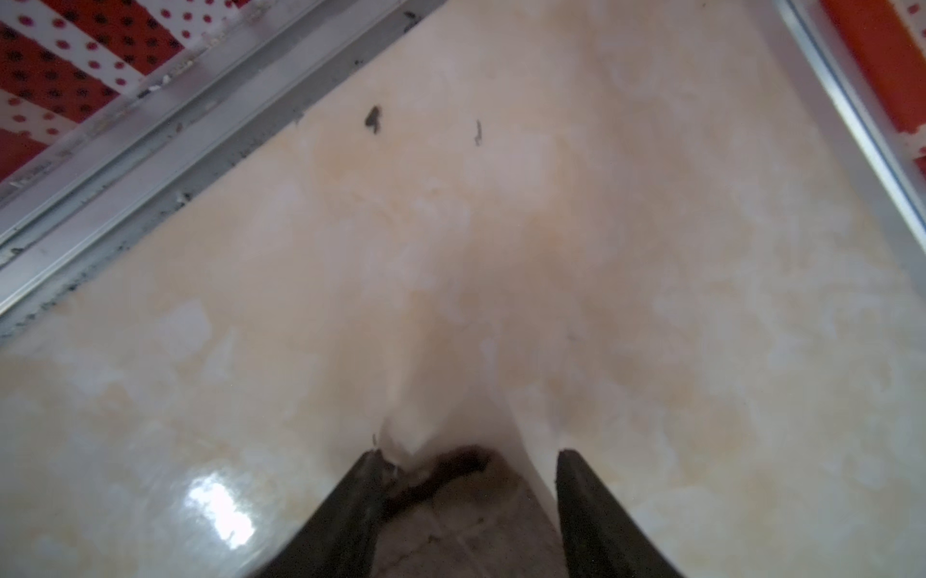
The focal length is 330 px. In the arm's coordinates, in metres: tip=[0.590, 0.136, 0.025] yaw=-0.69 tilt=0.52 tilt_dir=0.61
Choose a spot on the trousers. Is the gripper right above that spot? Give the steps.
Trousers: at (441, 475)
Spot straight below the gripper: (464, 457)
Gap right in the image ~ -0.008 m
Gap up in the image ~ -0.005 m
Image right, in the arm's axes = (cos(yaw), sin(yaw)) = (cos(-0.69), sin(-0.69)) = (0.771, -0.637)
Image up, in the arm's axes = (-sin(yaw), cos(yaw)) = (0.637, 0.771)
Move = gap right * image right + gap up * image up = -0.008 * (0.771, -0.637) + (-0.005) * (0.637, 0.771) = (-0.009, 0.001) m
Target = tip + move = (0.590, 0.136) + (-0.009, 0.001) = (0.581, 0.137) m
Length of the move = sqrt((-0.009)**2 + 0.001**2) = 0.009 m
Lined up (within 0.02 m)? 0.009 < 0.02, so yes
